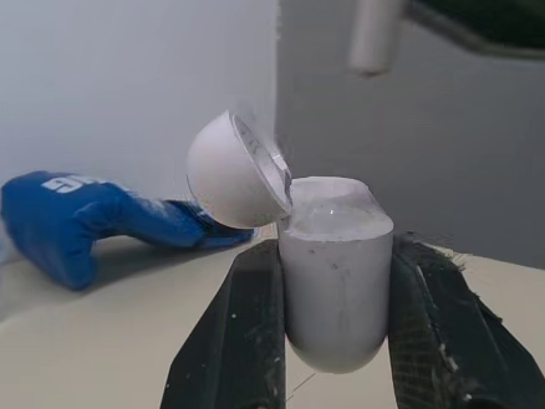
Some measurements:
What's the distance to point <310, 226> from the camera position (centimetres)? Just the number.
8.2

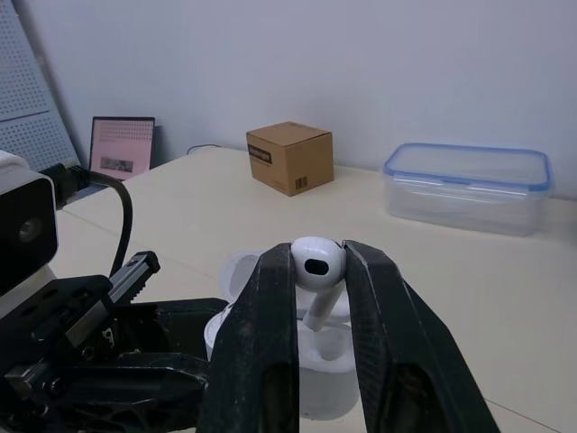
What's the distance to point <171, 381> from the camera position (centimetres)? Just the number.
10.3

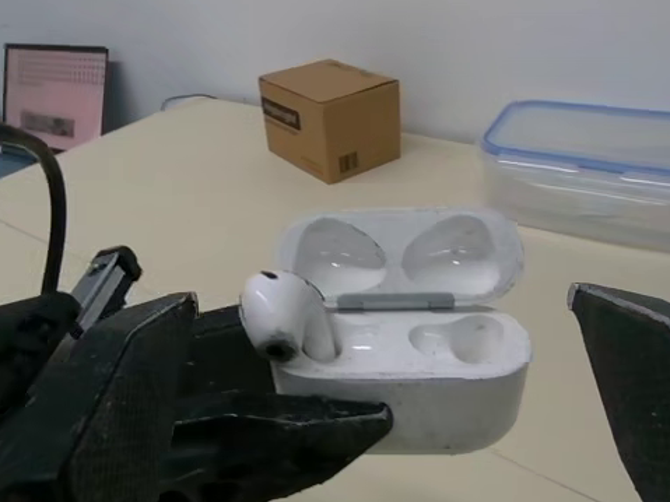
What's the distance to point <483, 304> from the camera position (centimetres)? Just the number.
11.7

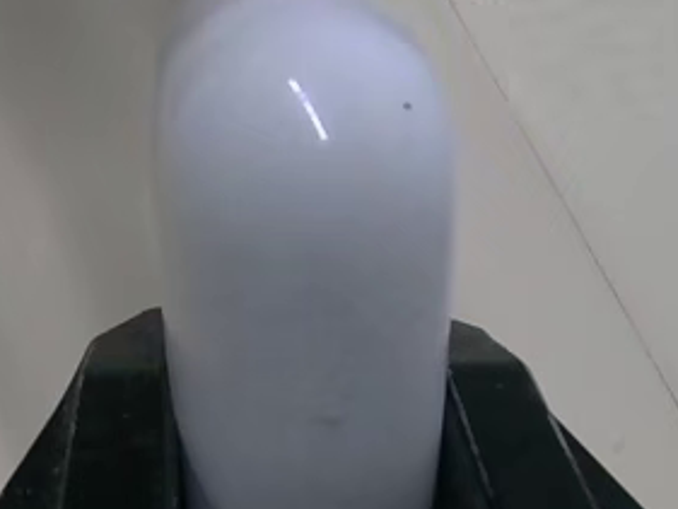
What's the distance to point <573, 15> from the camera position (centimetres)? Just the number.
31.9

